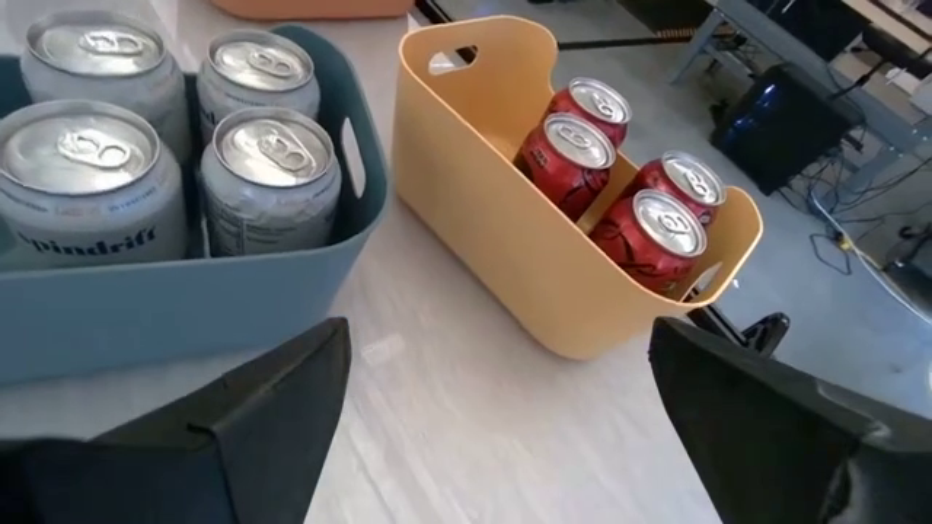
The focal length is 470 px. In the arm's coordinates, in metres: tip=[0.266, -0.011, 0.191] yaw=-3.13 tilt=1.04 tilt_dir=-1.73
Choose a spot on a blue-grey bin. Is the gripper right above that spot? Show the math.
Blue-grey bin: pixel (92, 319)
Spot straight below the gripper: (381, 507)
Gap right in the picture ≈ -0.135 m
Gap up in the picture ≈ 0.043 m
Picture right, in the arm's axes = (cos(yaw), sin(yaw)) = (cos(-3.13), sin(-3.13)) = (-1.000, -0.012)
Picture up, in the arm's axes = (-sin(yaw), cos(yaw)) = (0.012, -1.000)
Move = gap right · picture right + gap up · picture up = -0.135 · (-1.000, -0.012) + 0.043 · (0.012, -1.000) = (0.136, -0.041) m
New position = tip + move = (0.266, -0.011) + (0.136, -0.041) = (0.402, -0.052) m
Length of the move = √(0.136² + (-0.041)²) = 0.142 m
Lined up (within 0.02 m)? 0.142 ≥ 0.02, so no
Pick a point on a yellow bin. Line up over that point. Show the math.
Yellow bin: pixel (587, 310)
Spot straight below the gripper: (381, 507)
Gap right in the picture ≈ 0.112 m
Gap up in the picture ≈ 0.111 m
Picture right, in the arm's axes = (cos(yaw), sin(yaw)) = (cos(-3.13), sin(-3.13)) = (-1.000, -0.012)
Picture up, in the arm's axes = (-sin(yaw), cos(yaw)) = (0.012, -1.000)
Move = gap right · picture right + gap up · picture up = 0.112 · (-1.000, -0.012) + 0.111 · (0.012, -1.000) = (-0.111, -0.112) m
New position = tip + move = (0.266, -0.011) + (-0.111, -0.112) = (0.155, -0.123) m
Length of the move = √((-0.111)² + (-0.112)²) = 0.158 m
Lined up before the move (within 0.02 m)? 0.158 ≥ 0.02, so no
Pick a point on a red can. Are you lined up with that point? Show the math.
Red can: pixel (648, 233)
Spot straight below the gripper: (381, 507)
Gap right in the picture ≈ 0.133 m
Gap up in the picture ≈ 0.139 m
Picture right, in the arm's axes = (cos(yaw), sin(yaw)) = (cos(-3.13), sin(-3.13)) = (-1.000, -0.012)
Picture up, in the arm's axes = (-sin(yaw), cos(yaw)) = (0.012, -1.000)
Move = gap right · picture right + gap up · picture up = 0.133 · (-1.000, -0.012) + 0.139 · (0.012, -1.000) = (-0.131, -0.141) m
New position = tip + move = (0.266, -0.011) + (-0.131, -0.141) = (0.135, -0.152) m
Length of the move = √((-0.131)² + (-0.141)²) = 0.192 m
Lined up (within 0.02 m)? 0.192 ≥ 0.02, so no
